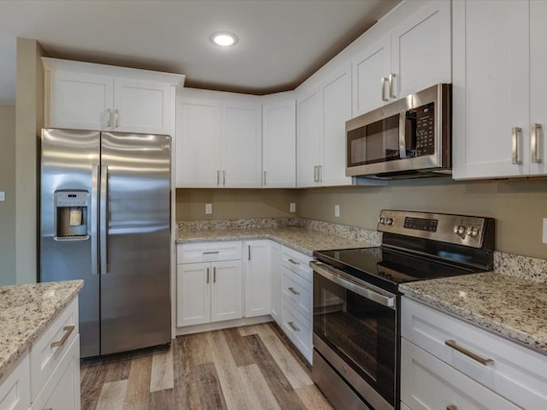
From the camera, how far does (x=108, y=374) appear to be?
82.2 inches

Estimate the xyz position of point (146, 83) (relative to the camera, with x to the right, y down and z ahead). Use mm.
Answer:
(-1069, -1027, 2469)

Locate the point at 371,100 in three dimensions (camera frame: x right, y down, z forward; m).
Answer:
(0.61, -0.66, 1.89)

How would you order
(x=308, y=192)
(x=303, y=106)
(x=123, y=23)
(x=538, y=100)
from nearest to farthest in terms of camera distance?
(x=538, y=100) < (x=123, y=23) < (x=303, y=106) < (x=308, y=192)

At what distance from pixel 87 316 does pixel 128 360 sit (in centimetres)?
47

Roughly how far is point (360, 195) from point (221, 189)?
151cm

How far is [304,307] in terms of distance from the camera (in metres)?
2.16

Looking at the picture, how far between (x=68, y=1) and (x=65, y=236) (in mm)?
1527

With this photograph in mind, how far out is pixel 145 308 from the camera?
2.33 m

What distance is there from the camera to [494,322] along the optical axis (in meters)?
0.92

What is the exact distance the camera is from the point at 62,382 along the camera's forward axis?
107 cm

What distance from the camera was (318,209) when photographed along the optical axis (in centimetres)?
313

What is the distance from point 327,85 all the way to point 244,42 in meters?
0.72

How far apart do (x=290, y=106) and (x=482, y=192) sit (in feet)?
6.24

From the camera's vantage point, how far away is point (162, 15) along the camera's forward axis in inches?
73.2

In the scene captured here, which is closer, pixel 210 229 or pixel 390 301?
pixel 390 301

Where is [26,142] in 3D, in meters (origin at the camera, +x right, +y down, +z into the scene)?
(-1.80, -0.46, 2.12)

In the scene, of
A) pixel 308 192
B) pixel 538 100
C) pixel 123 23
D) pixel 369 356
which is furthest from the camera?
pixel 308 192

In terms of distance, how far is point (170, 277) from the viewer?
242cm

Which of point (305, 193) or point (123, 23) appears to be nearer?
point (123, 23)

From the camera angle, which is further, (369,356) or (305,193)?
(305,193)

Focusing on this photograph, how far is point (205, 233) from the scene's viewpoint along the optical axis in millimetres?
2929

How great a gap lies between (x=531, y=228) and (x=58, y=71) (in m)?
3.15
